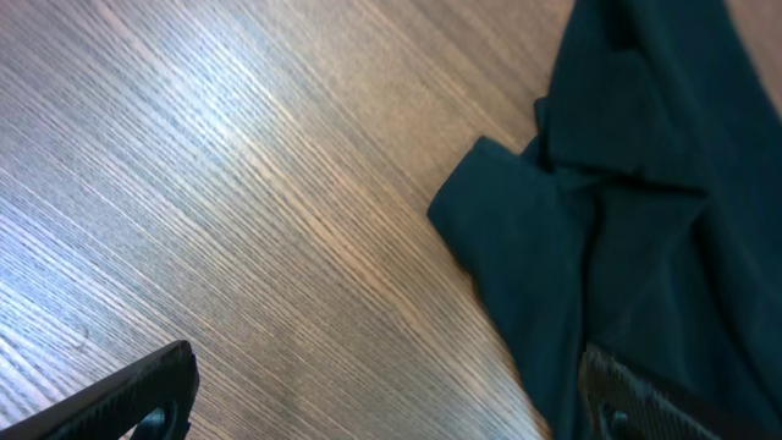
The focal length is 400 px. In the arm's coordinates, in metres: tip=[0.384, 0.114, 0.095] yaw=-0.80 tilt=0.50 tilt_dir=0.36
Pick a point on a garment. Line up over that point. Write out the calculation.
Garment: pixel (490, 209)
Going straight down, the gripper lands at: (344, 286)
Error right in the picture ≈ 0.079 m
Error up in the picture ≈ 0.040 m
Picture right, in the arm's axes = (cos(yaw), sin(yaw)) = (cos(-0.80), sin(-0.80)) = (0.697, -0.717)
Picture up, in the arm's axes = (-sin(yaw), cos(yaw)) = (0.717, 0.697)
Move = error right × picture right + error up × picture up = 0.079 × (0.697, -0.717) + 0.040 × (0.717, 0.697) = (0.084, -0.029) m
New position = tip + move = (0.384, 0.114) + (0.084, -0.029) = (0.468, 0.085) m
Length of the move = √(0.084² + (-0.029)²) = 0.089 m
Lined up before the move (within 0.02 m)? 0.089 ≥ 0.02, so no
